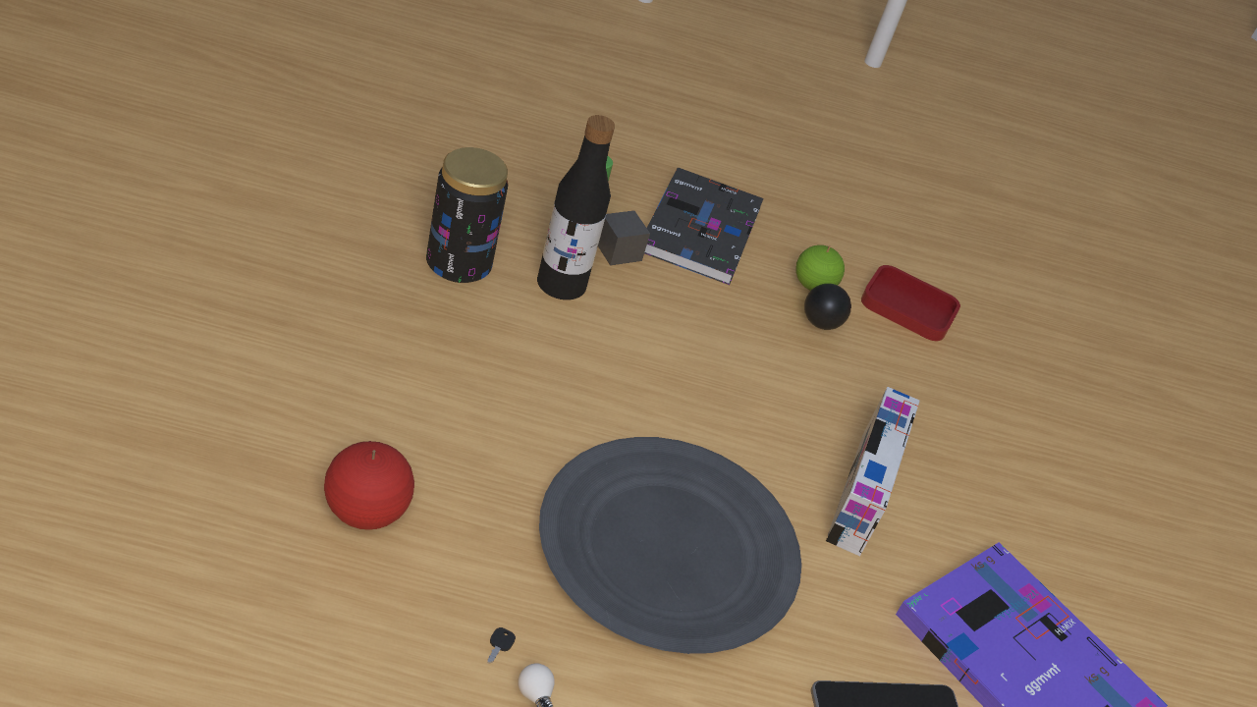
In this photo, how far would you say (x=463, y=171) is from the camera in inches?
57.64

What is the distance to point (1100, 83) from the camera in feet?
7.422

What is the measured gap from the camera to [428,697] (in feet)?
3.801

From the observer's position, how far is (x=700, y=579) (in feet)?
4.301

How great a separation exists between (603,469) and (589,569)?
127 millimetres

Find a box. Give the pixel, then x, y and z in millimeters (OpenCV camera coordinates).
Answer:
[873,471], at (250, 121, 1361)

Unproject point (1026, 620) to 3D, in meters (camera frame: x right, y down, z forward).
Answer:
(0.400, 0.268, 1.341)

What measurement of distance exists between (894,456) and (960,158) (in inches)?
29.82

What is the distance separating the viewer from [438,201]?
1487 millimetres

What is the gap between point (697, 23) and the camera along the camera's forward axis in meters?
2.110

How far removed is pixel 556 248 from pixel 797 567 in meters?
0.458

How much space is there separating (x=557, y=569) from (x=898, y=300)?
0.658 meters

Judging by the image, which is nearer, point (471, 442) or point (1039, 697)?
point (1039, 697)

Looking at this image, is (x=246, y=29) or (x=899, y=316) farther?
(x=246, y=29)

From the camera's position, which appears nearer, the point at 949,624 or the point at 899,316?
the point at 949,624

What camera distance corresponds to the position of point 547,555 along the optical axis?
1.275 m

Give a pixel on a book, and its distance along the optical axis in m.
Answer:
(702, 225), 1.705 m

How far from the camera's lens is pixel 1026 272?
1.817 meters

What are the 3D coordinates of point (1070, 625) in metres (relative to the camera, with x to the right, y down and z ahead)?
(0.447, 0.274, 1.350)
